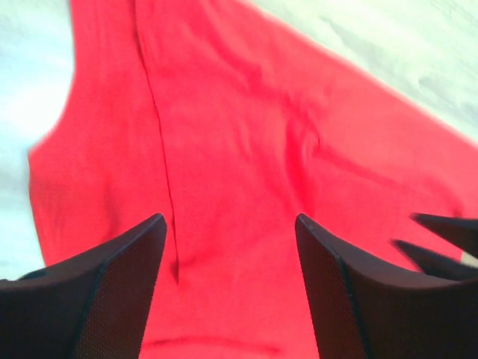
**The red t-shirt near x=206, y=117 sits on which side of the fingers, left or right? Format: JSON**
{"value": "left"}

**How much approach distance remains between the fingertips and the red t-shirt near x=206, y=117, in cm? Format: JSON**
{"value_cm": 13.9}

